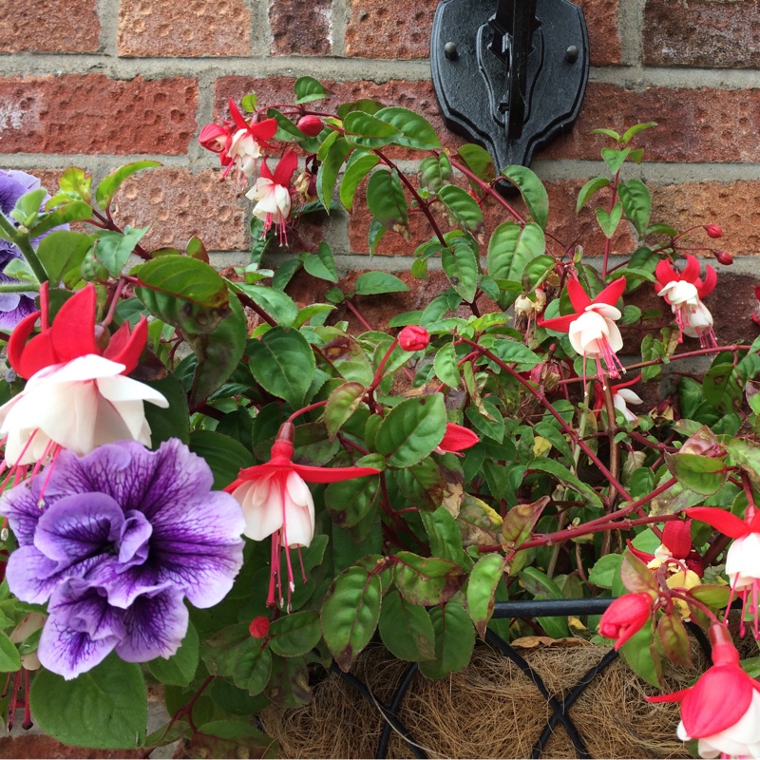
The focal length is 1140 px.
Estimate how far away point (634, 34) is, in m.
0.985
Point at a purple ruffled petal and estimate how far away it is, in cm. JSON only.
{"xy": [154, 626], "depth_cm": 42.6}
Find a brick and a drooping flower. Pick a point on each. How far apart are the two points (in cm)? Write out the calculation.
Brick: at (183, 209), depth ~ 95.3 cm
Drooping flower: at (283, 503), depth ~ 46.1 cm
Difference in the image plane ~ 23.0 cm
Depth difference = 95.3 - 46.1 = 49.2 cm
Straight-line distance = sqrt(difference in the image plane**2 + depth difference**2) = sqrt(23.0**2 + 49.2**2) = 54.3 cm
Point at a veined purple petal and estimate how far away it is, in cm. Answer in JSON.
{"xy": [79, 527], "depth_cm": 42.3}
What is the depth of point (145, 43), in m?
0.971
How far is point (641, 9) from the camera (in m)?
0.988
